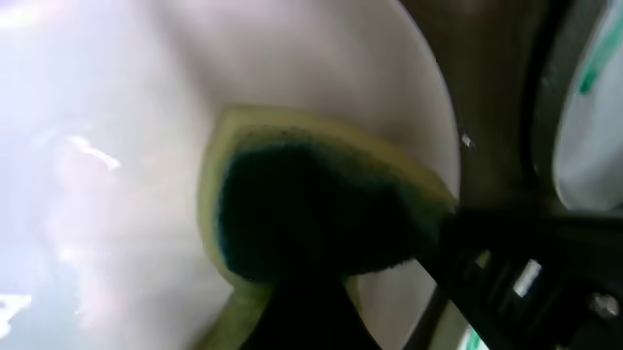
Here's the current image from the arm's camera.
Operator: Of point (400, 121) and point (75, 95), is the latter farther from the camera? Answer in JSON.
Robot: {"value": false}
